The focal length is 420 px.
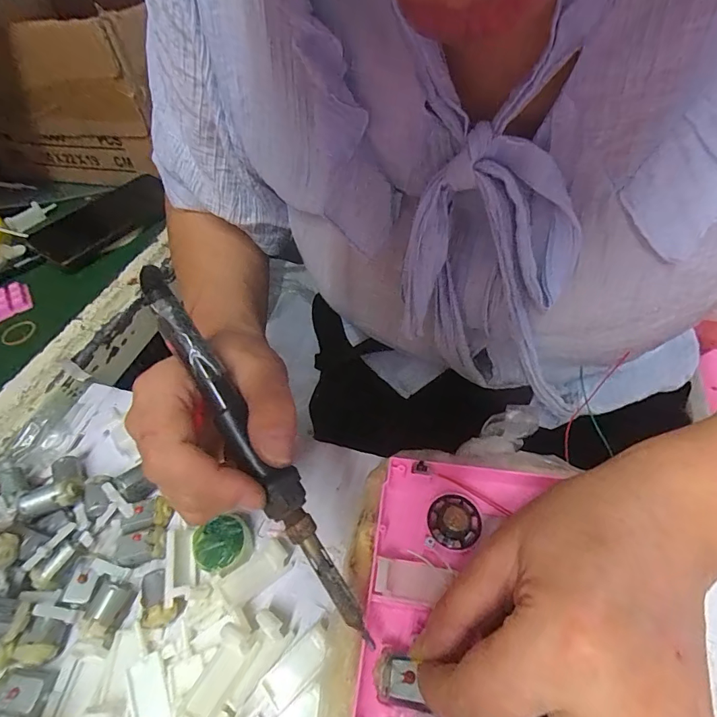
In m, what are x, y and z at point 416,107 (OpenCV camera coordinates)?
(0.025, -0.110, 0.185)

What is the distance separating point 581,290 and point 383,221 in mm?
109

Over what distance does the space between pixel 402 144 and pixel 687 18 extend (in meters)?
0.108

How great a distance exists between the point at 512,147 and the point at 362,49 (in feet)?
0.253

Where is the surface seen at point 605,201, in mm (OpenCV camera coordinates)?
(111, -71, 190)

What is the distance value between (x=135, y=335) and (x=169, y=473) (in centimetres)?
29.2

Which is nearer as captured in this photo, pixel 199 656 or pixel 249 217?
pixel 199 656

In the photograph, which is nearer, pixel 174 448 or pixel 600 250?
pixel 174 448

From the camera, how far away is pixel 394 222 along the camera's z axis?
227mm

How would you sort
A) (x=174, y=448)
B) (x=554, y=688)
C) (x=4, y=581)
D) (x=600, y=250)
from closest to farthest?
1. (x=554, y=688)
2. (x=174, y=448)
3. (x=600, y=250)
4. (x=4, y=581)

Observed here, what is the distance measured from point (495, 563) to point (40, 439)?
0.330 m

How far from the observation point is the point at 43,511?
10.35 inches

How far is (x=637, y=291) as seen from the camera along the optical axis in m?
0.208

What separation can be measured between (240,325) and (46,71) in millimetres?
463

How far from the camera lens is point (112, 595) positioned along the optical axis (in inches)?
9.39

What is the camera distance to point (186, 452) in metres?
0.167

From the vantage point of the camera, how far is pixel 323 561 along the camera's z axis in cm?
18.3

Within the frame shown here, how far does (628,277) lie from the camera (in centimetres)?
20.4

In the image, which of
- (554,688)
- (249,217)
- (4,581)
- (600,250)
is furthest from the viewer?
(249,217)

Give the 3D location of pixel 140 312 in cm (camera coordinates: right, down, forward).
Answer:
(-21.3, -4.5, 41.2)

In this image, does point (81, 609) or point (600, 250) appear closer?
point (600, 250)

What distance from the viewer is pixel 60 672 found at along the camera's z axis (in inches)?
8.77

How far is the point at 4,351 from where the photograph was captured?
39.4cm
